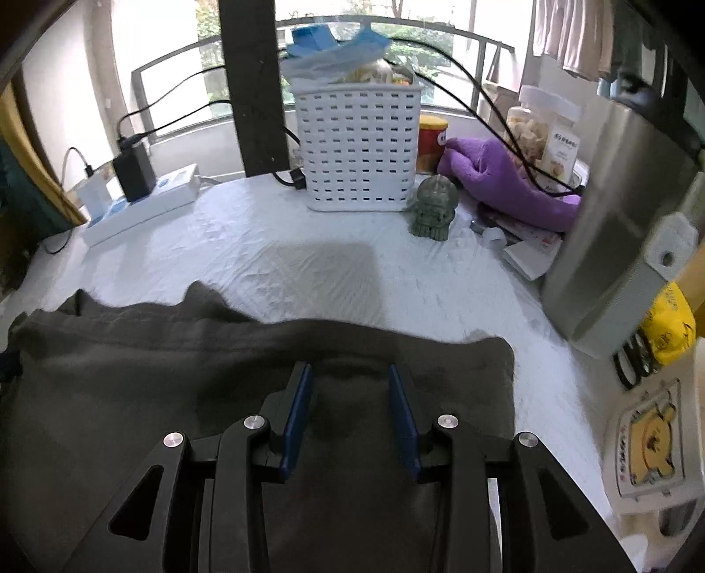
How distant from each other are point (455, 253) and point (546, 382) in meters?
0.12

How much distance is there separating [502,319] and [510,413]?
0.223ft

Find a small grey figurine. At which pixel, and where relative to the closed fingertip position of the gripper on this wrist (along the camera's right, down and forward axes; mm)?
(434, 207), offset (63, -107, 59)

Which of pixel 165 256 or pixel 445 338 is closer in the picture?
pixel 445 338

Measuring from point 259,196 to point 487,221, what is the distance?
0.23m

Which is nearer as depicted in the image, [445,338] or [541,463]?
[541,463]

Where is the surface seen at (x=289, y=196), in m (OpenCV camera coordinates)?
(-0.060, -0.108, 0.258)

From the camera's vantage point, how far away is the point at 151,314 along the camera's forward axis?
151 millimetres

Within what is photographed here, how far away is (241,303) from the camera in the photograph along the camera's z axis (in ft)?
0.59

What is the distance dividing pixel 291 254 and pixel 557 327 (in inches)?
8.10

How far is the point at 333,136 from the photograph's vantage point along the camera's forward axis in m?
0.18

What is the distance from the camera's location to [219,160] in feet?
4.96

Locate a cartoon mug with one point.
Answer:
(647, 441)

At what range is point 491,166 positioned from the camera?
176 mm

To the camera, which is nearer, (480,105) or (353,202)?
(353,202)

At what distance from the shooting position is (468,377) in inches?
5.11

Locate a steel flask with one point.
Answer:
(617,229)

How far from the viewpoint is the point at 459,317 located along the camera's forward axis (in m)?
0.17

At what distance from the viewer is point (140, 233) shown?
242 millimetres

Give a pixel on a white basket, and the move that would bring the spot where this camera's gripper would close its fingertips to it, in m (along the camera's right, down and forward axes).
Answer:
(357, 146), offset (0.005, -0.156, 0.054)

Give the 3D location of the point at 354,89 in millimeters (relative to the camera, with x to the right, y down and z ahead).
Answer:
(4, -147, 146)
